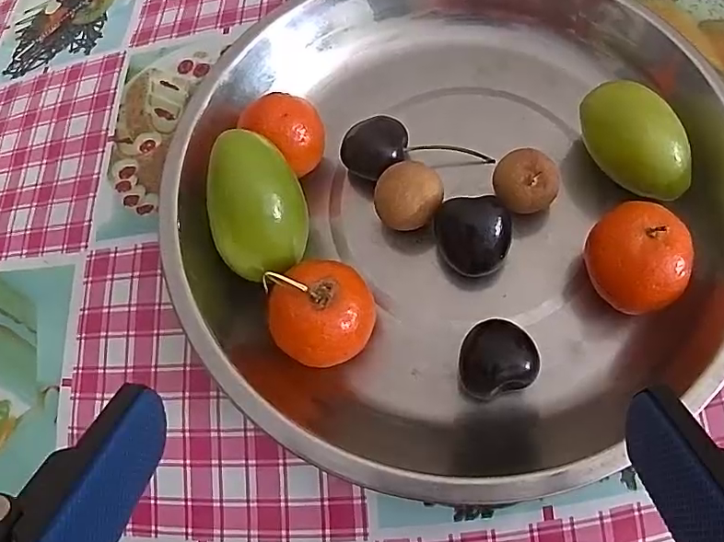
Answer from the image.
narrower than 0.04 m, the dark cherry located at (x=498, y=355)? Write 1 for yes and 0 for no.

1

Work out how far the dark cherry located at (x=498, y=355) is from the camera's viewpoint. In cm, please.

18.4 cm.

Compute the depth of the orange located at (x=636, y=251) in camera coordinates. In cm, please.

18.1 cm.

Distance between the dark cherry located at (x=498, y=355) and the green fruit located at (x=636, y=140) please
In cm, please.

10.0 cm.

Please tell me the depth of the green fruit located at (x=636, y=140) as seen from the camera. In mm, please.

204 mm.

